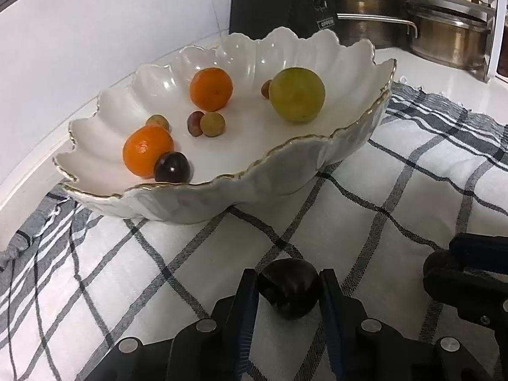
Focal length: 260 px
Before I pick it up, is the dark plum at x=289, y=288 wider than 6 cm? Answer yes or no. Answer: no
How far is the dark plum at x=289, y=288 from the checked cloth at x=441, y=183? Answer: Somewhere around 14.1 cm.
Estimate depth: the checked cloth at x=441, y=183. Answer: 17.2 cm.
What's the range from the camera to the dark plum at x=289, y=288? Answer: It's 10.9 cm away.
